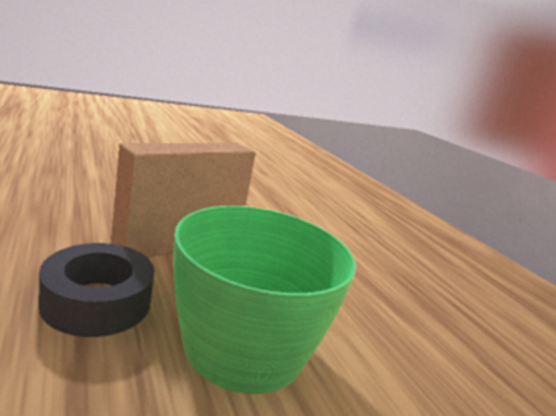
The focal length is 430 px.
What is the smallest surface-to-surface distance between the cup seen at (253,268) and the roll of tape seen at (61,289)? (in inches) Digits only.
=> 0.6
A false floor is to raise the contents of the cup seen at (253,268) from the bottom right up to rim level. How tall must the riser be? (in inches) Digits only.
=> 2.0
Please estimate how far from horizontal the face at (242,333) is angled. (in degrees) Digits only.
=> 80
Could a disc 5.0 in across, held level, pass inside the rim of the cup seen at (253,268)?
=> no
